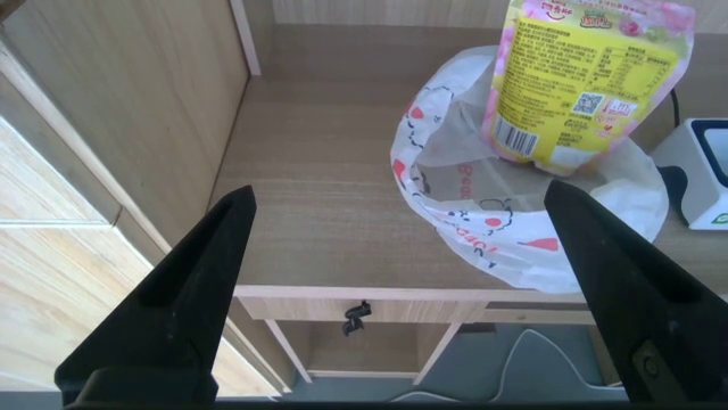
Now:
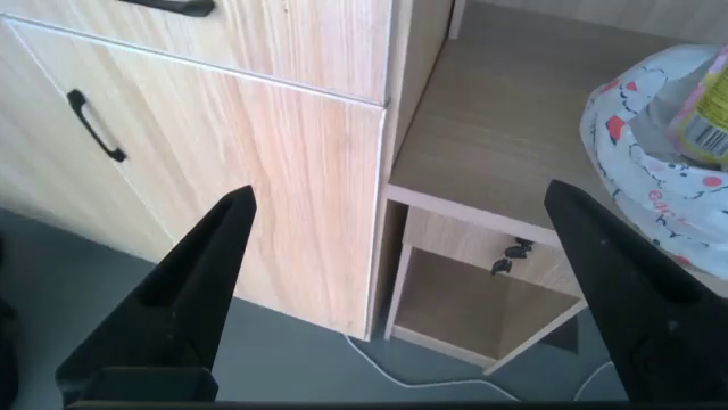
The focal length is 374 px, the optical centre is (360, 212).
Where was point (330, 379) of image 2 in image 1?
out of view
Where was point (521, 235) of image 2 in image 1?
[355, 296]
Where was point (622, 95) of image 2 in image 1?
[410, 124]
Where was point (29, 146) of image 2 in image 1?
out of view
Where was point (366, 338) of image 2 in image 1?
[285, 391]
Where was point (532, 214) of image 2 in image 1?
[355, 274]
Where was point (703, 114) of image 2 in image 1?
[503, 116]
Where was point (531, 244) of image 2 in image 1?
[369, 302]
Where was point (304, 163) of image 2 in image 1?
[77, 286]
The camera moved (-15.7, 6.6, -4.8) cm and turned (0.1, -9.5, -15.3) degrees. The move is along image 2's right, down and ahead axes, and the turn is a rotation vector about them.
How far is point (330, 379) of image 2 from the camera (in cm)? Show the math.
Match in image 1: out of view, so can't triangulate
Depth by eye ≈ 102.5 cm
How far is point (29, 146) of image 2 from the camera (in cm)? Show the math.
Match in image 1: out of view, so can't triangulate
Depth by eye ≈ 74.5 cm
